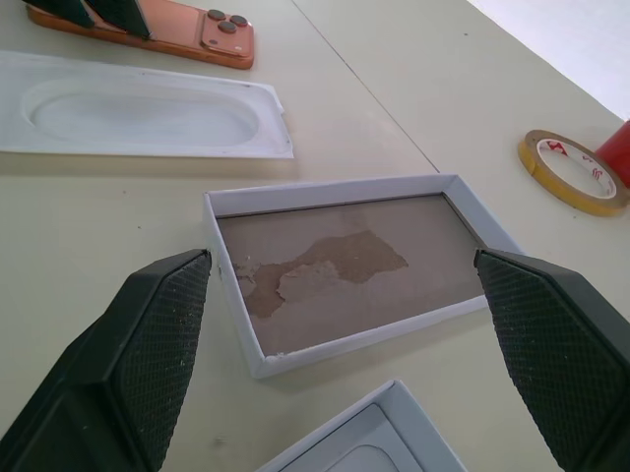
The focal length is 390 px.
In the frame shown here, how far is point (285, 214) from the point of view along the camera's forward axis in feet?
0.751

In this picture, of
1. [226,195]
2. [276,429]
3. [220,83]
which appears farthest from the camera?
[220,83]

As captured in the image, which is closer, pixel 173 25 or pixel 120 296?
pixel 120 296

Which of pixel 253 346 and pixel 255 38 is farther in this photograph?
pixel 255 38

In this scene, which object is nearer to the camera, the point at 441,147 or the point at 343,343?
the point at 343,343

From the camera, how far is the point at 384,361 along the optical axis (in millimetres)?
187

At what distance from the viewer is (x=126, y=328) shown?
0.202 ft

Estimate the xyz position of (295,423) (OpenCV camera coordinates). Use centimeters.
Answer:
(-0.6, 7.6, 15.6)

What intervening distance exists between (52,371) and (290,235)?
168 mm

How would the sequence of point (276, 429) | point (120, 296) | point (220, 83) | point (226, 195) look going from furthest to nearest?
point (220, 83) > point (226, 195) > point (276, 429) > point (120, 296)

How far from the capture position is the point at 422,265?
23.8 cm

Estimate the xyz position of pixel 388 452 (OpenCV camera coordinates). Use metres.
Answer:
(0.032, 0.089, 0.158)

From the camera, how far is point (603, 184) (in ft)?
1.217

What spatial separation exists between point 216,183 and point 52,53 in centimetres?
16.0

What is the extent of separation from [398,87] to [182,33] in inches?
8.35

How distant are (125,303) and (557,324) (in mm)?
76

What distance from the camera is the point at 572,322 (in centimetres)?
6.5

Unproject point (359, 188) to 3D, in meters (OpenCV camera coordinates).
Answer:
(0.032, -0.030, 0.251)

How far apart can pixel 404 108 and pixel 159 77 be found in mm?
218

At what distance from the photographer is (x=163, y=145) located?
0.238 m

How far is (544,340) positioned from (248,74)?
1.047 ft

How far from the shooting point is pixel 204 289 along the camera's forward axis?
0.307 ft

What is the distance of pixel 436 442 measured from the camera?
152 mm
